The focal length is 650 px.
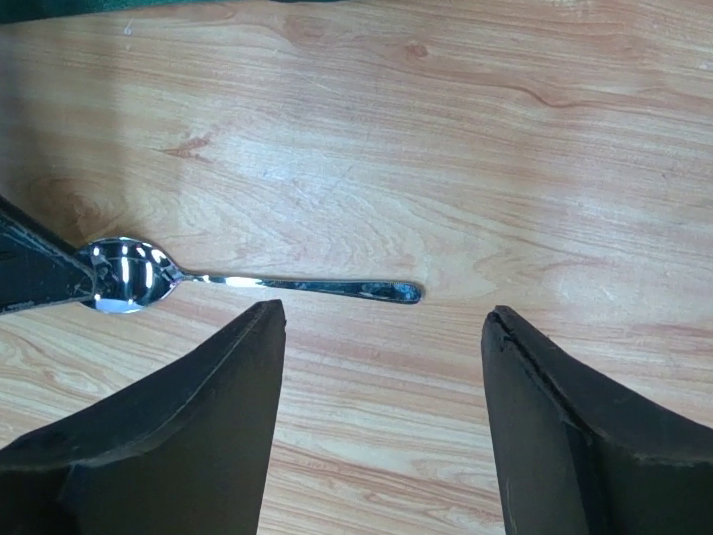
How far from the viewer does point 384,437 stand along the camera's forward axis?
12.07 inches

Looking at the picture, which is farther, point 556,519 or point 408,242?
point 408,242

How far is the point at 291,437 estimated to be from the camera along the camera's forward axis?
318 mm

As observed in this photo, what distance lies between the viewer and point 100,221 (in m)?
0.32

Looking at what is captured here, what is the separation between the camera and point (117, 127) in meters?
0.30

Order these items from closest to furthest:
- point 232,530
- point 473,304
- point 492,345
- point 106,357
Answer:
point 232,530 < point 492,345 < point 473,304 < point 106,357

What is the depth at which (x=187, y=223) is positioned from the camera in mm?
307

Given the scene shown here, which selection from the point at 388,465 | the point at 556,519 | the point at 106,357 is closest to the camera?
the point at 556,519

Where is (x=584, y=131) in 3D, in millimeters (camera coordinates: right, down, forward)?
(94, -56, 259)

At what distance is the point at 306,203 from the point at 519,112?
0.331 ft

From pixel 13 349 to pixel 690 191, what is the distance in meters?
0.34

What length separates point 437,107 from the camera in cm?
27.0

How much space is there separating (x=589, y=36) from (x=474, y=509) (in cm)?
21.6

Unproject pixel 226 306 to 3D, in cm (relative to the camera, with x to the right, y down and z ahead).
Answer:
(-6.1, 1.8, 31.1)

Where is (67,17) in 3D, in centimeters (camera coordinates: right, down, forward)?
(-13.4, -11.6, 29.9)

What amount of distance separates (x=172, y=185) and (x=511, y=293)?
16.3cm

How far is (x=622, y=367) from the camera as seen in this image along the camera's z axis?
0.902 feet

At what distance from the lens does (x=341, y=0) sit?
26.9 cm

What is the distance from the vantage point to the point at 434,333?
29.1 cm

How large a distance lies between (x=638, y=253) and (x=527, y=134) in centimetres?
6.8

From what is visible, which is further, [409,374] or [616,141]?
[409,374]

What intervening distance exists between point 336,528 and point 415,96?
0.21 m

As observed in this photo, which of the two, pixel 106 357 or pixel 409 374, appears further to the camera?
pixel 106 357
